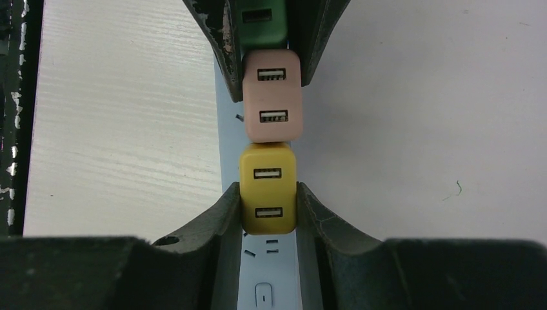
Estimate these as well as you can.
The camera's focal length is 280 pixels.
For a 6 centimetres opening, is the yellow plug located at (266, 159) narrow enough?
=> yes
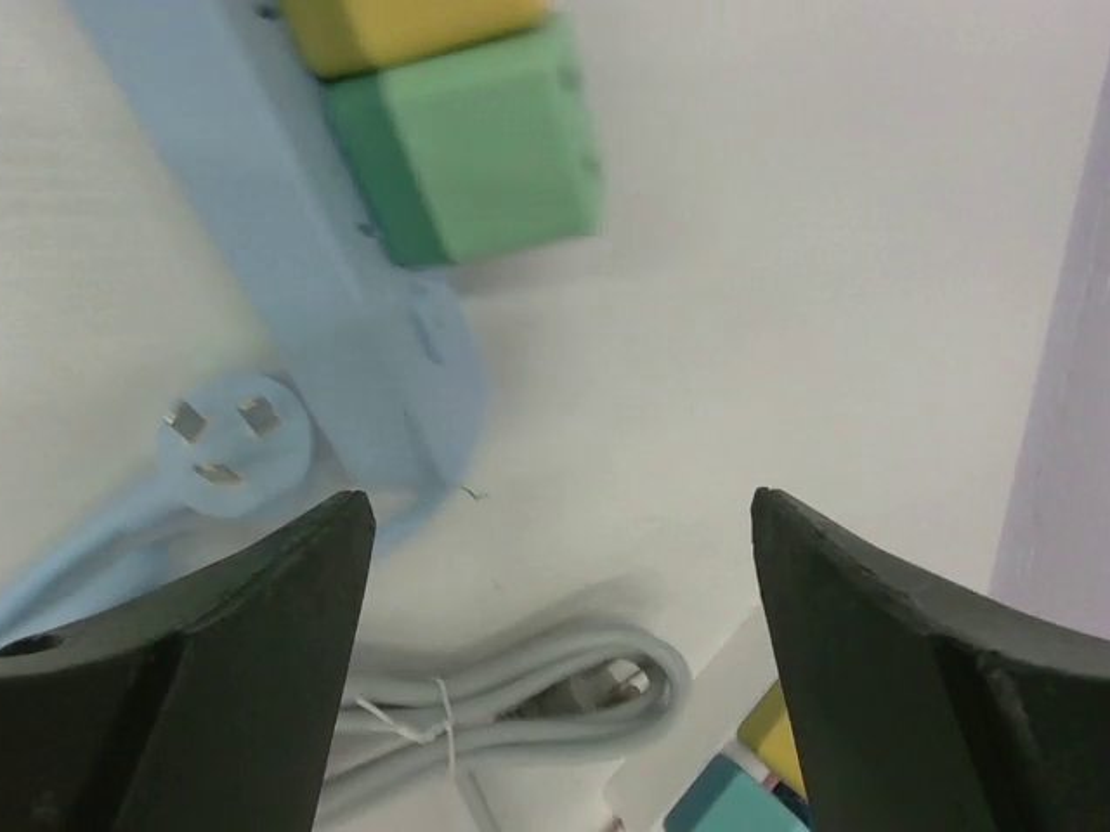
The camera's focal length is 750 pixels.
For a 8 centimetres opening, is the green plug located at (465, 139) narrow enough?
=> yes
